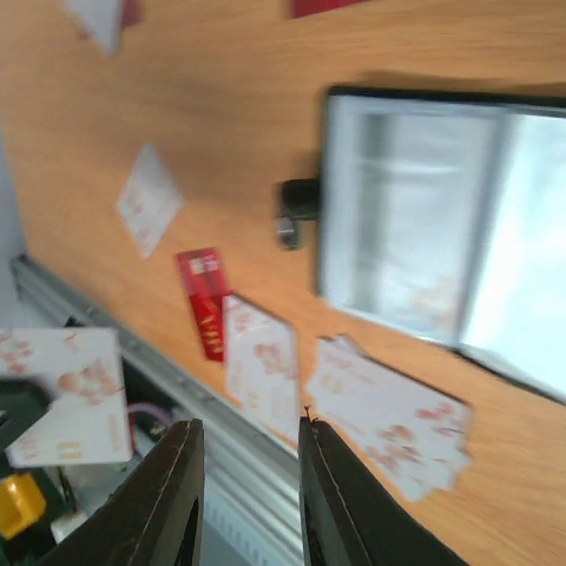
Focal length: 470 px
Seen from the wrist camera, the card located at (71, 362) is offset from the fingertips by 7 cm to the left.
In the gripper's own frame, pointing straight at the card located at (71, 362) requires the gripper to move down.
